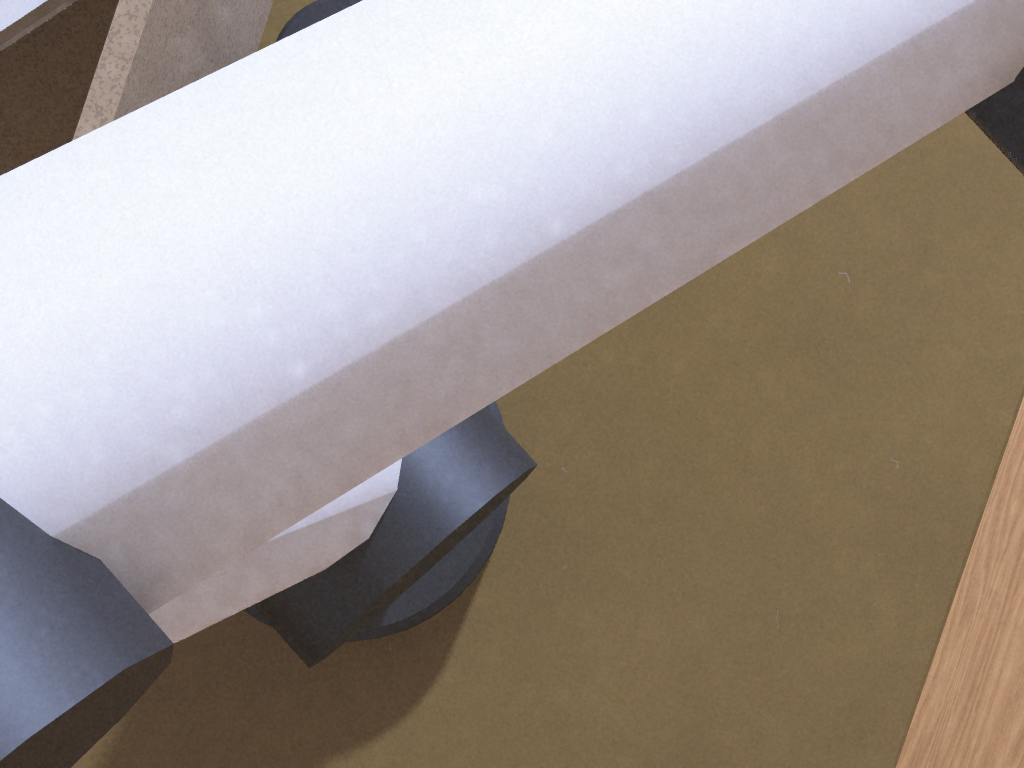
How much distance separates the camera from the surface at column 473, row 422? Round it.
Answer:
0.78 metres
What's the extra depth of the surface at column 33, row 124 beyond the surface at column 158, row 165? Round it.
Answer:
0.59 metres
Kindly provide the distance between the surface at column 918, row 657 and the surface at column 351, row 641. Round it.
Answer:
0.25 metres
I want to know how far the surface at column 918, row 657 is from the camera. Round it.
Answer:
0.97 metres
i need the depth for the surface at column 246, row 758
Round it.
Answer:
0.97 metres
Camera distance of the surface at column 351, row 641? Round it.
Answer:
0.94 metres
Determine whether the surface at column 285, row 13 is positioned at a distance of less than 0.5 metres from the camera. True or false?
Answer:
false
